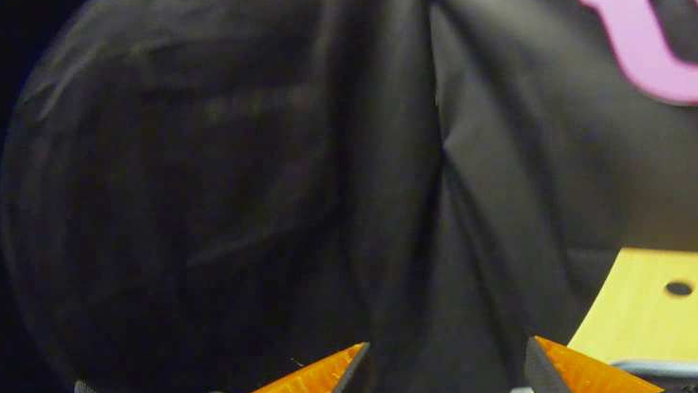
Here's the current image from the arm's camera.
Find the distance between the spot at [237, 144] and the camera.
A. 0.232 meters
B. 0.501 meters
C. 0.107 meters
B
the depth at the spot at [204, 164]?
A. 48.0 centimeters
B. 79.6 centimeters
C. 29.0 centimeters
A
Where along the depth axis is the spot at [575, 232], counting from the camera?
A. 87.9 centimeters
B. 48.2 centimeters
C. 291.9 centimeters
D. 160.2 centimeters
B
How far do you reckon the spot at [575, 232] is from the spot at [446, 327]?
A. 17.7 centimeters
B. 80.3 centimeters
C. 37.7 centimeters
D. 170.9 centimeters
C
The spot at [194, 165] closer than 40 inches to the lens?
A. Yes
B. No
A
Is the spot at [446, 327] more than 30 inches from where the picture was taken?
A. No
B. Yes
A
